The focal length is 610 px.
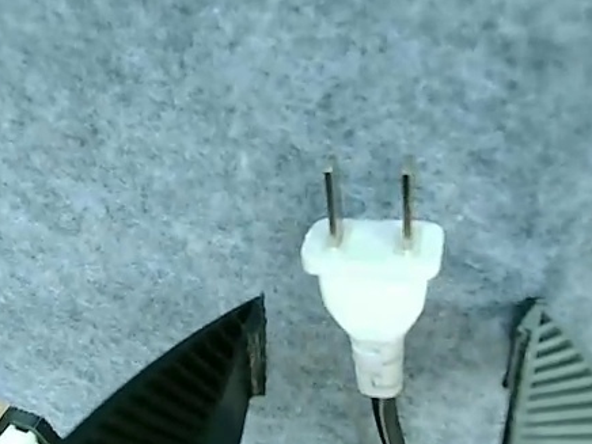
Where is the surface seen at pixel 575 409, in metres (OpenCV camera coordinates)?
(0.039, 0.026, 0.085)

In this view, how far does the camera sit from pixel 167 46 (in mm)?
88

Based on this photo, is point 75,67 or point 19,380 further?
point 19,380

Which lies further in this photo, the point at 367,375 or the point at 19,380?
the point at 19,380

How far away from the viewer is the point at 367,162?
3.51 inches

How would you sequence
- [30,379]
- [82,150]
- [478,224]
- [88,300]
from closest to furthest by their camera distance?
[478,224]
[82,150]
[88,300]
[30,379]

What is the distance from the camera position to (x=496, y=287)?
9.5cm

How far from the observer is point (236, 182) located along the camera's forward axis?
0.099 m

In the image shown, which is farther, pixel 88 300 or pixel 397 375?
pixel 88 300

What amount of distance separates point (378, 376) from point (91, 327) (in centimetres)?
7.5

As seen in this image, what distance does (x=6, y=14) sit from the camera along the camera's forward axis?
0.097 metres

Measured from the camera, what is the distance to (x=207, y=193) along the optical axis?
0.104 meters

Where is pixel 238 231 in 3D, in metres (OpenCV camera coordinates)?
(-0.010, 0.002, 0.107)

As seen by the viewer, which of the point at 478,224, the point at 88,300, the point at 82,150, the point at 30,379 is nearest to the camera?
the point at 478,224

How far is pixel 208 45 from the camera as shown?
8.6 cm

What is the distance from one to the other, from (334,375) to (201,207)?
4.6 centimetres

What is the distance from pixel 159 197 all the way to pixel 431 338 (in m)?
0.054

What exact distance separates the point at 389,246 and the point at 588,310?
0.031 metres

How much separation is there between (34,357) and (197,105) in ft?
0.384

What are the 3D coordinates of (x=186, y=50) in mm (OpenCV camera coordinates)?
(-16, -24, 88)

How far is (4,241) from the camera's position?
0.462ft

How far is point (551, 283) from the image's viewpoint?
0.091m

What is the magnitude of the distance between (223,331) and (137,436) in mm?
28
